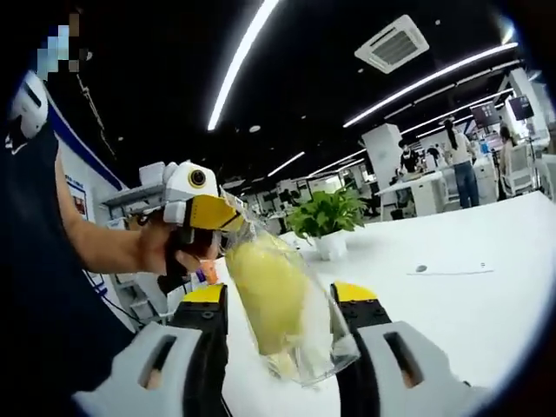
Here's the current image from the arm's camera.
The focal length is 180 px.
the potted plant at column 328, row 221 further than 0.43 metres from cam
(Y/N)
Y
I'd like the distance from the camera to the spot at pixel column 343, row 119.
about 3.94 metres
Along the viewing direction, how far away is the spot at pixel column 324, row 172?
about 5.67 metres
